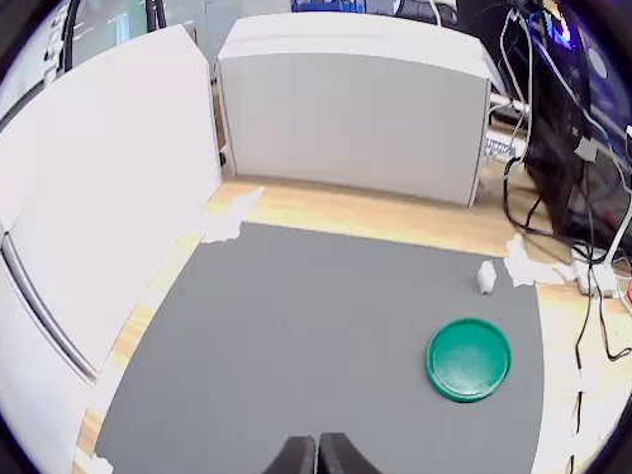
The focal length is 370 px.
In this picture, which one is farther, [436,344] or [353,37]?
[353,37]

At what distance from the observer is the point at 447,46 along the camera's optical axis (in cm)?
33.3

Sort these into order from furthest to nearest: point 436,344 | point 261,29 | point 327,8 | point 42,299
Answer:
point 327,8 → point 261,29 → point 436,344 → point 42,299

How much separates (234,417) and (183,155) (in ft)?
0.976

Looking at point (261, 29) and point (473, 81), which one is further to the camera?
point (261, 29)

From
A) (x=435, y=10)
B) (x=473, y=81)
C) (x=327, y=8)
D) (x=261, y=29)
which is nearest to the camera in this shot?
(x=473, y=81)

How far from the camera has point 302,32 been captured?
367 millimetres

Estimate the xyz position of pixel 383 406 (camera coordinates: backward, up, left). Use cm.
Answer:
(-24.7, -13.1, -5.3)

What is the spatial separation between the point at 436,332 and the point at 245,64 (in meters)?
0.367

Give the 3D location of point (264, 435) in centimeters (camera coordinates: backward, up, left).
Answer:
(-23.0, -15.0, 3.9)

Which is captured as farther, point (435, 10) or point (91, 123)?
point (435, 10)

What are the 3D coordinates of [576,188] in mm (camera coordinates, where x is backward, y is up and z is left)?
(-320, 69, -344)

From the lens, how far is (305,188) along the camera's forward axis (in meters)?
0.482

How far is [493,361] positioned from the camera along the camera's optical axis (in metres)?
0.260

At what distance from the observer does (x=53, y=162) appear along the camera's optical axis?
189 millimetres

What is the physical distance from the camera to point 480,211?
1.427 ft

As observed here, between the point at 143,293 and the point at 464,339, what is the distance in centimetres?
32.8

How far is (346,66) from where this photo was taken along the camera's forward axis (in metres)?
0.363

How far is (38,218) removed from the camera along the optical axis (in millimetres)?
179

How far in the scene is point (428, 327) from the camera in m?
0.302

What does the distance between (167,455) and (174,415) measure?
0.146ft

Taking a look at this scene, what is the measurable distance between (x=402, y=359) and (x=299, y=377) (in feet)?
0.284

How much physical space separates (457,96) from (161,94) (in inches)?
13.14
